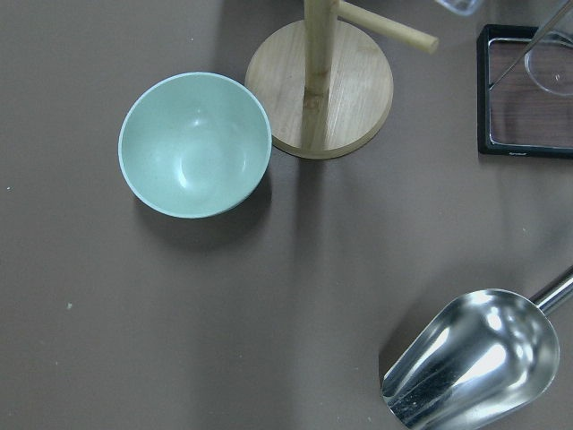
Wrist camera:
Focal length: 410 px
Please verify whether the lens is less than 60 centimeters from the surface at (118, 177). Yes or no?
Yes
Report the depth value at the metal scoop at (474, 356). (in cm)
It's roughly 34.5 centimeters from the lens.
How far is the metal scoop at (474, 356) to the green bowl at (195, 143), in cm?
31.8 centimeters
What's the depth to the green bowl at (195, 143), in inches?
The green bowl at (195, 143) sits about 16.2 inches away.
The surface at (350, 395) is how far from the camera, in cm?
The camera is 36.9 centimeters from the surface at (350, 395).
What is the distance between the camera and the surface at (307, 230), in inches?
15.8 inches or so.
